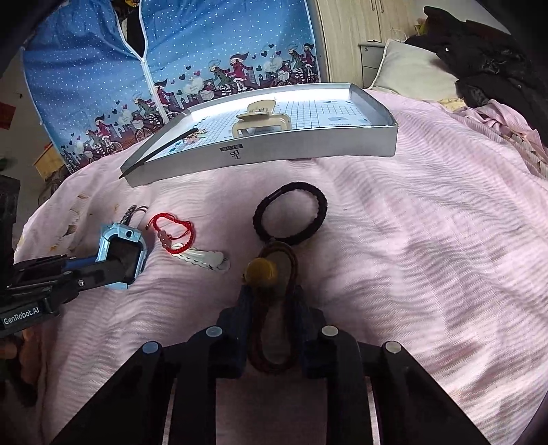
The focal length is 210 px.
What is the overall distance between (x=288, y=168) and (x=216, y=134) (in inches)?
6.62

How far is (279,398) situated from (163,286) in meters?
0.108

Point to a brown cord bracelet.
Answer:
[290, 274]

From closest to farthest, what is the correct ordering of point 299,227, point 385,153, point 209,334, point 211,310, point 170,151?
point 209,334, point 211,310, point 299,227, point 385,153, point 170,151

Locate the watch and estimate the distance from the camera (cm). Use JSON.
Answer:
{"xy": [120, 239], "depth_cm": 14.1}

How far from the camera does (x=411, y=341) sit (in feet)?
0.257

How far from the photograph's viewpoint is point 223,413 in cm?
7.3

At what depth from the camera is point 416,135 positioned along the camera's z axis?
187 millimetres

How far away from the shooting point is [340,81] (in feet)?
2.816

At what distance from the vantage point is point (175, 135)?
13.60 inches

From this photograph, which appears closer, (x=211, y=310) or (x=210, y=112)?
(x=211, y=310)

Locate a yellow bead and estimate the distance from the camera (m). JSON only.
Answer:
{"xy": [262, 272], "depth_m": 0.111}

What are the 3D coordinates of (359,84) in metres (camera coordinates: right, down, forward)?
(0.494, -0.858, 0.861)

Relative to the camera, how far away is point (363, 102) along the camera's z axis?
0.827 feet

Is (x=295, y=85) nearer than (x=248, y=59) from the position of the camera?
Yes

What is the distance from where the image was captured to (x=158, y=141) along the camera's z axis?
0.311m

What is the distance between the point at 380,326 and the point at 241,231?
0.113 m

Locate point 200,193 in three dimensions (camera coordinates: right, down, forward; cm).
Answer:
(-7.0, -4.4, 19.9)

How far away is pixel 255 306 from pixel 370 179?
136 mm

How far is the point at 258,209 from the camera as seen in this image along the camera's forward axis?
163 millimetres
